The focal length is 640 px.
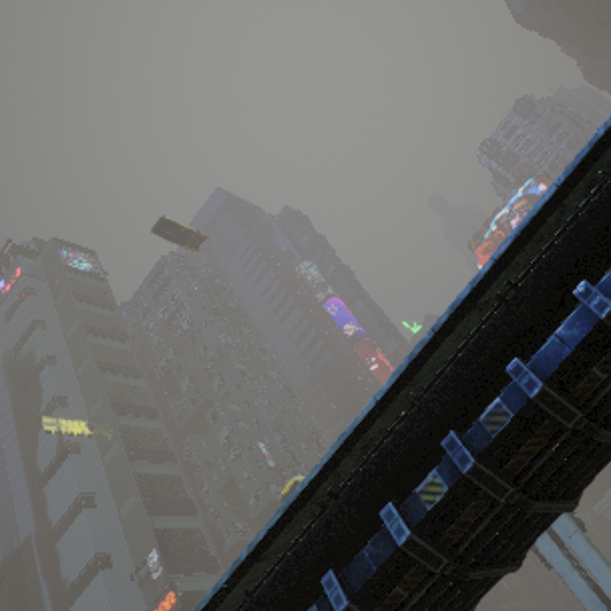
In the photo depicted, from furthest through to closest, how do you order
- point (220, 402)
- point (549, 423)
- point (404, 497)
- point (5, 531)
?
point (220, 402) > point (5, 531) > point (404, 497) > point (549, 423)

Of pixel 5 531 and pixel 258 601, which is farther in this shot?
pixel 5 531

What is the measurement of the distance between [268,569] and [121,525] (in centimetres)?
5529

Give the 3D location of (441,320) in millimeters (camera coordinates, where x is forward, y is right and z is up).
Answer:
(8475, 1864, -174)

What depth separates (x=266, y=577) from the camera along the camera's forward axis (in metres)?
10.2

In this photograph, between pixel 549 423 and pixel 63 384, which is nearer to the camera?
pixel 549 423

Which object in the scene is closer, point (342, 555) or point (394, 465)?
point (394, 465)

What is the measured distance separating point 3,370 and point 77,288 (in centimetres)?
1170

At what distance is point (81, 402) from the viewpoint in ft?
232

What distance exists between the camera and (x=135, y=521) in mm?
60154

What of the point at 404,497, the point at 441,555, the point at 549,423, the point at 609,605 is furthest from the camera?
the point at 609,605

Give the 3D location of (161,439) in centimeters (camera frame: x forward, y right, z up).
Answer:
(6935, -1364, -1294)

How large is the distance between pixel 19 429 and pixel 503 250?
72321mm

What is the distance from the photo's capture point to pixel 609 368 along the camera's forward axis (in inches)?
305

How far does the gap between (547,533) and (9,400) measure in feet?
203

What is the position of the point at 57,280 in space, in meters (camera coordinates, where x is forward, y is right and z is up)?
(83.04, -28.97, 3.63)

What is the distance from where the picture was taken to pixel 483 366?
8.47 meters

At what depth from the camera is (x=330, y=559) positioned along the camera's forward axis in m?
9.66

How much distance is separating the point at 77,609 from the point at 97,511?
24.4ft

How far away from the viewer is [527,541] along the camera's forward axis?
31.7 ft

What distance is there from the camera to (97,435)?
67848 mm

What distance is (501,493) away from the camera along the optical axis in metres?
8.36

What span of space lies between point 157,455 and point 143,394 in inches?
346
